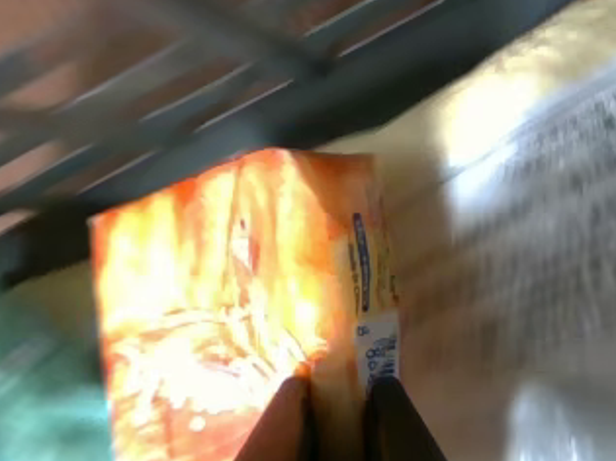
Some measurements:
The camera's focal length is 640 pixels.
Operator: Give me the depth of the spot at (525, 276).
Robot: 9.9 centimeters
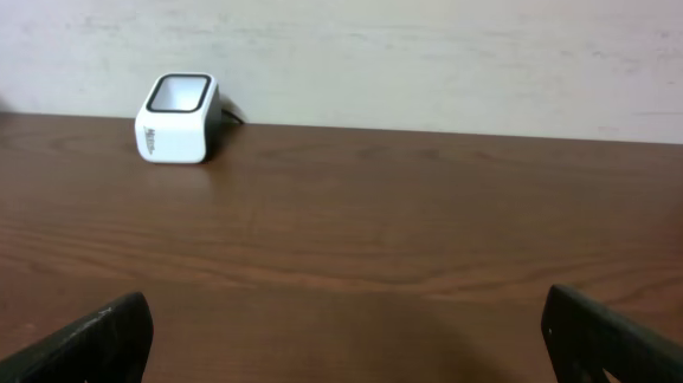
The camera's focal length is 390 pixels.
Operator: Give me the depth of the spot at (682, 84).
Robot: 54.0 centimeters
